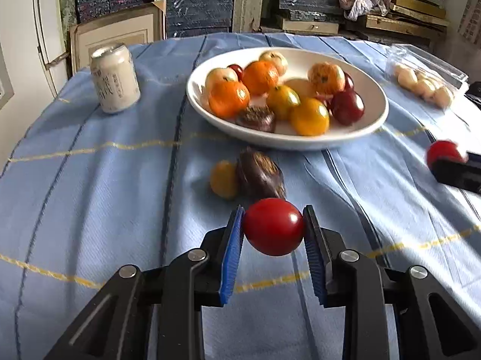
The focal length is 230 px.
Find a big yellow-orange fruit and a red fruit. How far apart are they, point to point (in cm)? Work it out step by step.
Big yellow-orange fruit: pixel (309, 119), depth ≈ 22.6 cm
Red fruit: pixel (273, 225), depth ≈ 10.8 cm
Difference across the image ≈ 7.6 cm
Depth difference = 22.6 - 10.8 = 11.8 cm
Straight-line distance = √(difference across the image² + depth difference²) = √(7.6² + 11.8²) = 14.0 cm
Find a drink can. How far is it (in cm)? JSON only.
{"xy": [111, 66], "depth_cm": 23.4}
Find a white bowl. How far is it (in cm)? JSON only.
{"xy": [301, 59], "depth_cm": 38.0}
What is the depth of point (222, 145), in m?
0.24
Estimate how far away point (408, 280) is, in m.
0.06
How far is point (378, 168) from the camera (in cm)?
22.9
